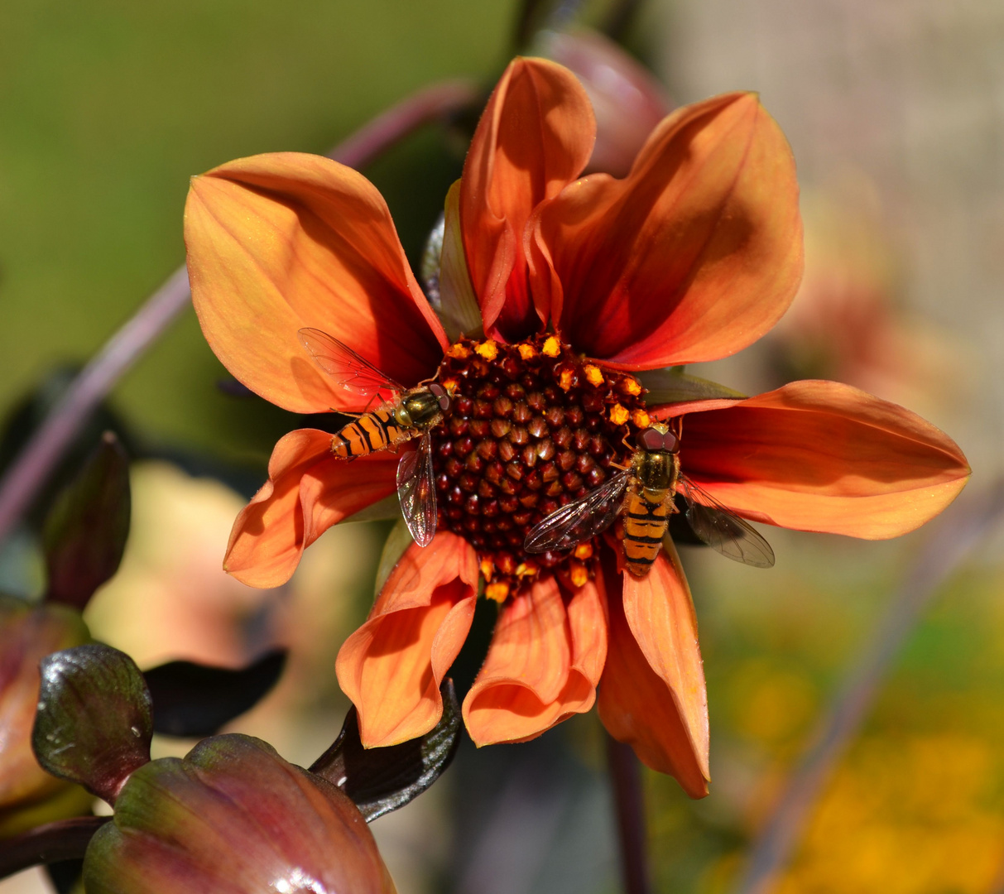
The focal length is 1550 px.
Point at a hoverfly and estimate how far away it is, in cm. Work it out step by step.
Position in the image: (650, 511)
Endpoints: (535, 526), (768, 544)
Span in the image = sqrt((768 - 535)^2 + (544 - 526)^2) = 234 px
Actual span ≈ 1.8 cm
Distance from the camera = focal length * actual span / span in the image = 1550 * 1.8 / 234 = 11.9 cm
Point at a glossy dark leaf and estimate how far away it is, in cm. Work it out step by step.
Position in the image: (89, 526)
Endpoints: (65, 603), (116, 438)
Span in the image = sqrt((116 - 65)^2 + (603 - 438)^2) = 173 px
Actual span ≈ 1.3 cm
Distance from the camera = focal length * actual span / span in the image = 1550 * 1.3 / 173 = 11.6 cm
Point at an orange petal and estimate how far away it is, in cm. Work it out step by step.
Position in the image: (823, 461)
Endpoints: (683, 443), (966, 478)
Span in the image = sqrt((966 - 683)^2 + (478 - 443)^2) = 285 px
Actual span ≈ 2.1 cm
Distance from the camera = focal length * actual span / span in the image = 1550 * 2.1 / 285 = 11.4 cm
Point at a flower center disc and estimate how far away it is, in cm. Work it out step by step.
Position in the image: (526, 450)
Endpoints: (492, 597), (552, 335)
Span in the image = sqrt((552 - 492)^2 + (597 - 335)^2) = 269 px
Actual span ≈ 2.2 cm
Distance from the camera = focal length * actual span / span in the image = 1550 * 2.2 / 269 = 12.7 cm
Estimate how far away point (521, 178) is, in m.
0.110
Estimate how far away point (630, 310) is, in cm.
11.9
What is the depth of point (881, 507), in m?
0.111
